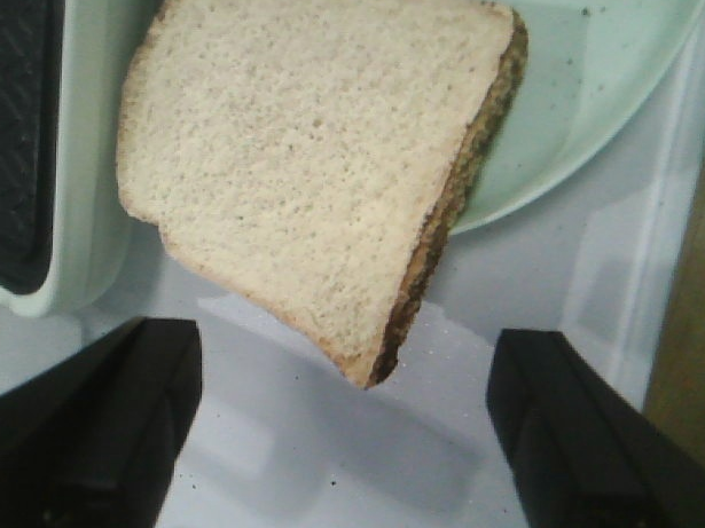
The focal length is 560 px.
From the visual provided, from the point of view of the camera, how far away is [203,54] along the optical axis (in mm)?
197

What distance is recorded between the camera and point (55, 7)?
20.0 cm

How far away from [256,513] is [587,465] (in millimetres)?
212

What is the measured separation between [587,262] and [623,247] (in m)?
0.010

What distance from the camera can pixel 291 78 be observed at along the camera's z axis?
18.0cm

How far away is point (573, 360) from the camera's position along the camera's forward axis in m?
0.101

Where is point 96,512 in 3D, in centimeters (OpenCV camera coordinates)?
(-3.1, 3.0, 7.0)

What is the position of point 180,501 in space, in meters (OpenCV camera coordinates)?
(-0.085, 0.117, 0.285)

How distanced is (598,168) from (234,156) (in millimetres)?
114

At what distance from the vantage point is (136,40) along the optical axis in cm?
21.8

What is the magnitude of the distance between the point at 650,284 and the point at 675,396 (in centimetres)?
3.1

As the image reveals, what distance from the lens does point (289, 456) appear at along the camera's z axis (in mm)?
241

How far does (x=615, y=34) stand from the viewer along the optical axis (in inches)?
5.81

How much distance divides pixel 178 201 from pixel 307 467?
0.120 meters

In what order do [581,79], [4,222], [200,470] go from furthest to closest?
1. [200,470]
2. [4,222]
3. [581,79]

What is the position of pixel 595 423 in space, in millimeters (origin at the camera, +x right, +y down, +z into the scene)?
(36, 23, 85)

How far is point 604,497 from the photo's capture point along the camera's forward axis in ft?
0.235

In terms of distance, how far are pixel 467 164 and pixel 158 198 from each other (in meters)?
0.114

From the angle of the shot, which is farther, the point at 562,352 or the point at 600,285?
the point at 600,285

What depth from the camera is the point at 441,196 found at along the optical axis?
15.1 centimetres

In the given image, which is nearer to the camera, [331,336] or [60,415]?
[60,415]

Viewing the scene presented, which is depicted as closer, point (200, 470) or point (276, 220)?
point (276, 220)

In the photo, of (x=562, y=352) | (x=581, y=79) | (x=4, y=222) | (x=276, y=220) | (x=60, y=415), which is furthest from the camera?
(x=4, y=222)
